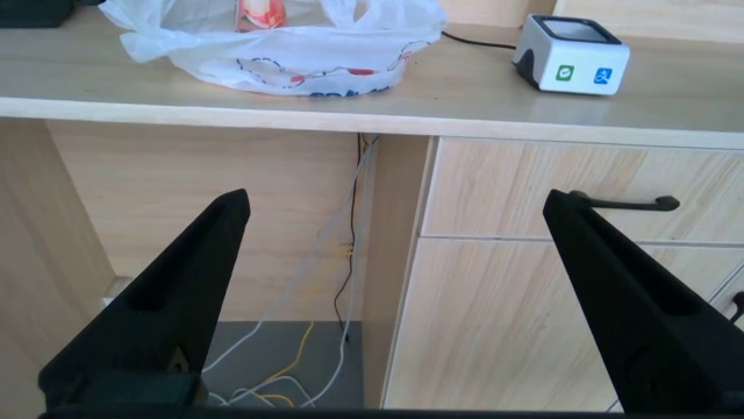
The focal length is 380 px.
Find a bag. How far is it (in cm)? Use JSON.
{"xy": [291, 47], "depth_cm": 36.3}
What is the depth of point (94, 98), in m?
0.344
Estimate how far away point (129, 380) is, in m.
0.065
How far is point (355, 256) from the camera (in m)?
1.080
